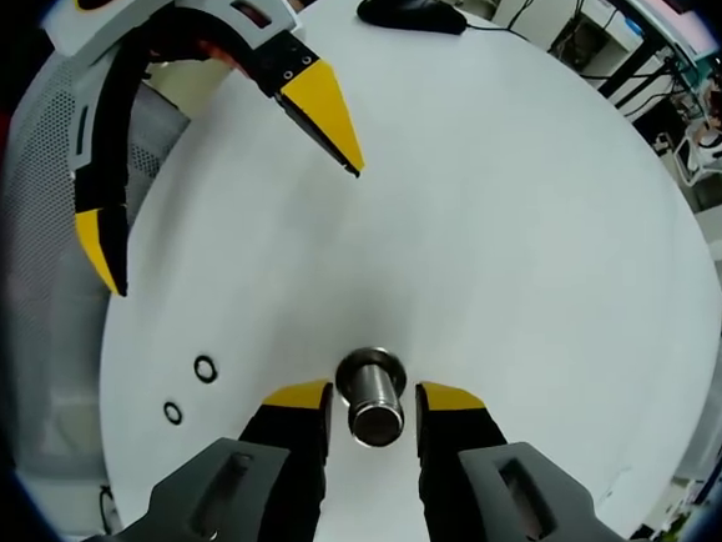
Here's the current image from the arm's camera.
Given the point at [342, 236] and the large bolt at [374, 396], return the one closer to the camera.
The large bolt at [374, 396]
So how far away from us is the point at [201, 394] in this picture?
About 13.8 centimetres
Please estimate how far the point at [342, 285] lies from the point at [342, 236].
About 2.8 centimetres
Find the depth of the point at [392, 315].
About 14.5 centimetres
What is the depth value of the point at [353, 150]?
About 9.6 centimetres
